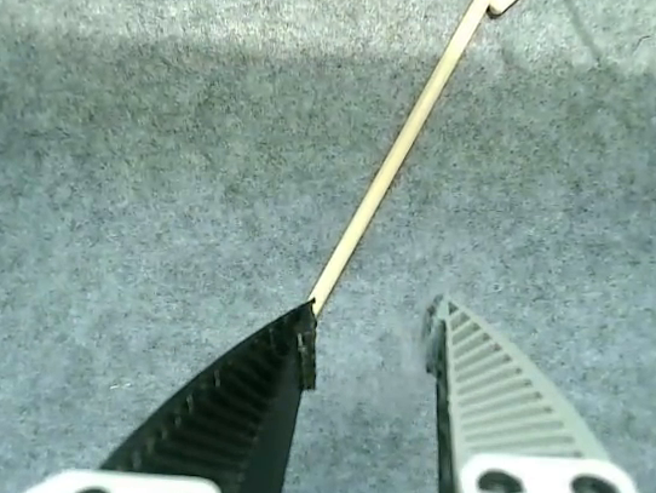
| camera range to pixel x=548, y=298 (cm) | 19.0 |
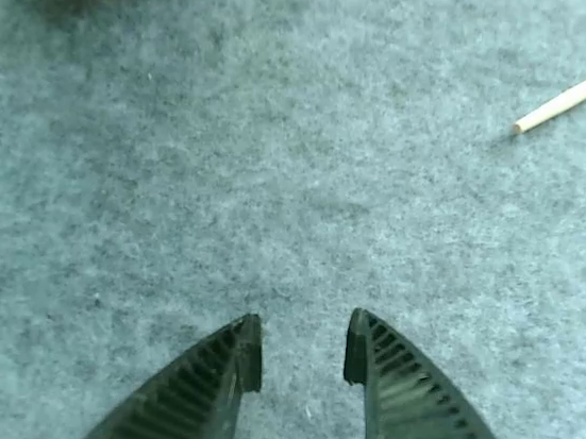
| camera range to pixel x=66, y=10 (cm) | 14.8 |
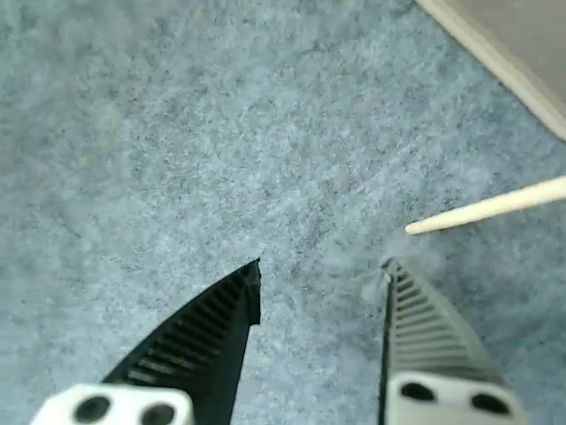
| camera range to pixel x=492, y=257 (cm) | 15.5 |
